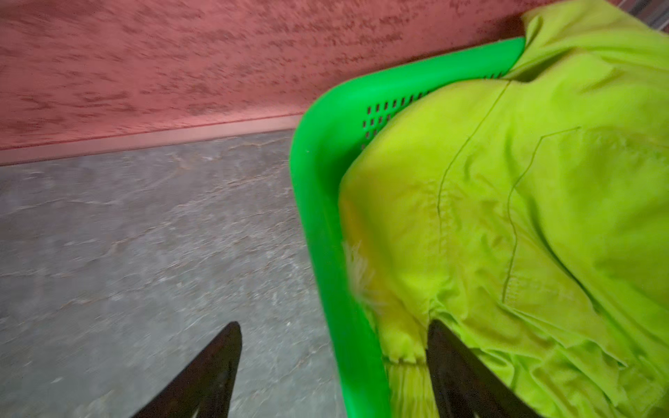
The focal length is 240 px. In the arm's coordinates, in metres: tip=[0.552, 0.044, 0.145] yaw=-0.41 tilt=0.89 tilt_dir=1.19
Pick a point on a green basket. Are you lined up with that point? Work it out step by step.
Green basket: at (326, 163)
Where the gripper would land if lowered straight down: (330, 332)
Offset right in the image ~ -0.002 m
Offset up in the image ~ 0.104 m
Image right, in the arm's axes = (cos(yaw), sin(yaw)) = (cos(-0.41), sin(-0.41)) = (0.917, -0.399)
Image up, in the arm's axes = (-sin(yaw), cos(yaw)) = (0.399, 0.917)
Move = offset right * image right + offset up * image up = -0.002 * (0.917, -0.399) + 0.104 * (0.399, 0.917) = (0.040, 0.096) m
Goal = tip + move = (0.552, 0.044) + (0.040, 0.096) = (0.592, 0.140) m
Length of the move = sqrt(0.040**2 + 0.096**2) = 0.104 m
Lined up (within 0.02 m)? 0.104 >= 0.02, so no
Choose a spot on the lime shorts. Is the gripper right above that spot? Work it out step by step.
Lime shorts: at (507, 217)
Where the gripper would land if lowered straight down: (330, 332)
Offset right in the image ~ 0.143 m
Offset up in the image ~ 0.075 m
Image right, in the arm's axes = (cos(yaw), sin(yaw)) = (cos(-0.41), sin(-0.41)) = (0.917, -0.399)
Image up, in the arm's axes = (-sin(yaw), cos(yaw)) = (0.399, 0.917)
Move = offset right * image right + offset up * image up = 0.143 * (0.917, -0.399) + 0.075 * (0.399, 0.917) = (0.161, 0.012) m
Goal = tip + move = (0.552, 0.044) + (0.161, 0.012) = (0.713, 0.056) m
Length of the move = sqrt(0.161**2 + 0.012**2) = 0.161 m
Lined up (within 0.02 m)? 0.161 >= 0.02, so no
